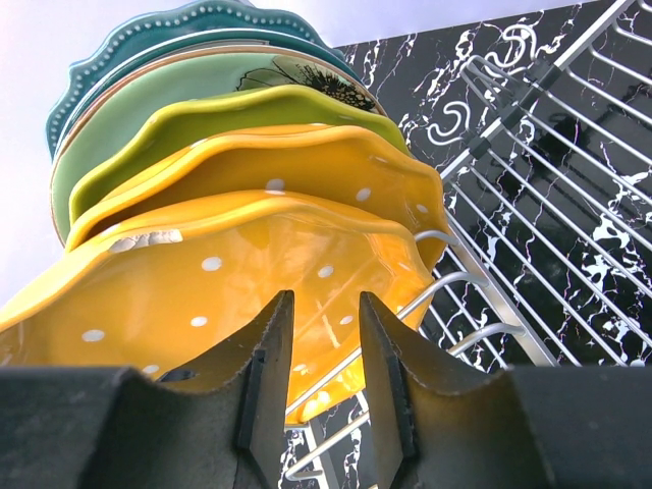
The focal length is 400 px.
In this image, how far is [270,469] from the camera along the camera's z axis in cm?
9.1

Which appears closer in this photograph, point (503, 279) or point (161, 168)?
point (161, 168)

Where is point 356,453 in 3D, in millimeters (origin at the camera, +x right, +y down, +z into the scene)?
(30, 235, 454)

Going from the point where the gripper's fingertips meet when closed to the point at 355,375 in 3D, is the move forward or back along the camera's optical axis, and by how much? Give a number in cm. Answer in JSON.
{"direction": "forward", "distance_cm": 7.2}

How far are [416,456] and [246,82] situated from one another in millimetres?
168

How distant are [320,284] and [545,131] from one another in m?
0.354

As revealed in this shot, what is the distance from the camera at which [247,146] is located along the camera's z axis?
13.0cm

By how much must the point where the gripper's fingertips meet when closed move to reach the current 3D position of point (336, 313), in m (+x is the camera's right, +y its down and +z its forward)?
(0.005, 0.011, 0.037)

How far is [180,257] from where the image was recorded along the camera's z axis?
131 mm

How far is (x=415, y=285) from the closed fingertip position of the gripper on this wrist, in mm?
53

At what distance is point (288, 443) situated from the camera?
0.524 m

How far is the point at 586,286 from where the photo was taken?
0.347m

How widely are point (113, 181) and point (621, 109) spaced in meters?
0.425

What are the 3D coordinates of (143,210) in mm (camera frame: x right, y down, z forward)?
(-63, -13, 133)

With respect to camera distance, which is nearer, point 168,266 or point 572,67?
point 168,266

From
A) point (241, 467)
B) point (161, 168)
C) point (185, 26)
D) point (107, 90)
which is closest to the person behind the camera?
point (241, 467)

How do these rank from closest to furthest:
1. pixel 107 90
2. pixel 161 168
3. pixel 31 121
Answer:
pixel 161 168 < pixel 107 90 < pixel 31 121

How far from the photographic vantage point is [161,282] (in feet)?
0.450

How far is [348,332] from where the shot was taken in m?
0.199

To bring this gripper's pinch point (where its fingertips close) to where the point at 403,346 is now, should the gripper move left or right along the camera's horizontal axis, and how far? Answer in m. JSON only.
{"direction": "right", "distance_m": 0.019}

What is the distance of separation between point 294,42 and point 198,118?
0.234ft

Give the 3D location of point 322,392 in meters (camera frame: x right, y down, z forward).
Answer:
(-0.004, 0.082, 0.227)

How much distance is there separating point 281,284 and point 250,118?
0.224ft

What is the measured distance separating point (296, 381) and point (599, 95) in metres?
0.392

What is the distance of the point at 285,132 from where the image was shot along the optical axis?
138mm

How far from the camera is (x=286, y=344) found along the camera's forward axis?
0.123 meters

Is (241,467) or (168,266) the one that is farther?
(168,266)
